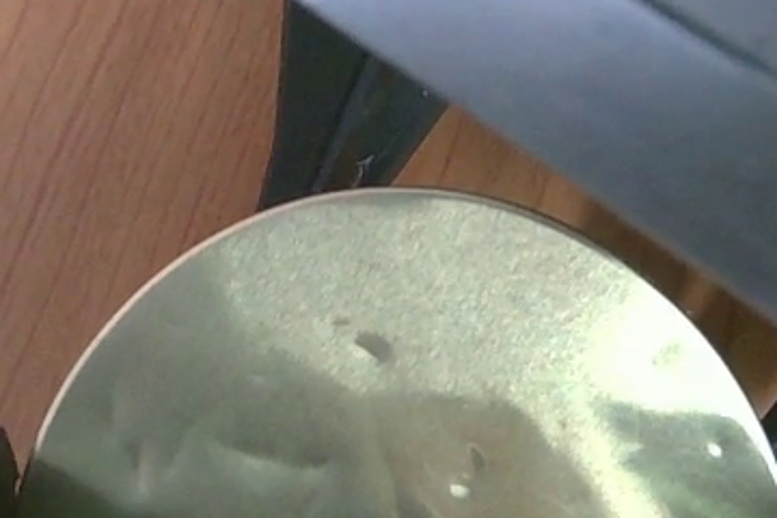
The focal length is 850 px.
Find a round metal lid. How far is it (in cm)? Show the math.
Pixel: (398, 443)
Edge pixels: (39, 441), (762, 441)
Size in the image = 762 - 39 = 723 px
Physical size ≈ 7.6 cm
Depth = focal length * physical size / size in the image = 850 * 7.6 / 723 = 8.9 cm
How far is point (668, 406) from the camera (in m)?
0.088
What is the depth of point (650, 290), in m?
0.091
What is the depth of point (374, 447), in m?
0.088
